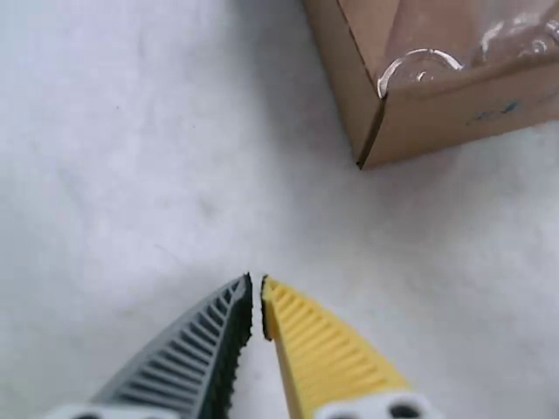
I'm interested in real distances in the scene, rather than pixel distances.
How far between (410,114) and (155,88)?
12.1 centimetres

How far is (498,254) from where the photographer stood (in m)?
0.164

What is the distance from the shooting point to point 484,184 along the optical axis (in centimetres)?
17.2

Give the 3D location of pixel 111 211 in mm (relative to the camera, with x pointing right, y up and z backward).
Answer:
(-77, 0, -180)

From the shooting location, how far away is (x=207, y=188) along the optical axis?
0.588 ft

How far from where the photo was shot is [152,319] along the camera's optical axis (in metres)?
0.167

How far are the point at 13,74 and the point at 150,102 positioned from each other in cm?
7.6

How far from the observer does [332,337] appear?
10.4cm

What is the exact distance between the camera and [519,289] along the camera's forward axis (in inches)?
6.31

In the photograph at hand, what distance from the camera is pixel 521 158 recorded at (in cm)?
17.5

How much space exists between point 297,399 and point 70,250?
5.20 inches

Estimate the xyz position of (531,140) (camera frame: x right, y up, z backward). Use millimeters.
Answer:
(112, 32, -176)

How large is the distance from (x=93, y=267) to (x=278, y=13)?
0.151 m

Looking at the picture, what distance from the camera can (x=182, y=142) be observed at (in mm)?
185

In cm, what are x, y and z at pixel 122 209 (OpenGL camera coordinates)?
(-7.2, 0.1, -18.0)

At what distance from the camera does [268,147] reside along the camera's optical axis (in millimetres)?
182

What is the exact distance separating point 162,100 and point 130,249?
0.238 feet

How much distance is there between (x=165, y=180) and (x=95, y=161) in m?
0.036
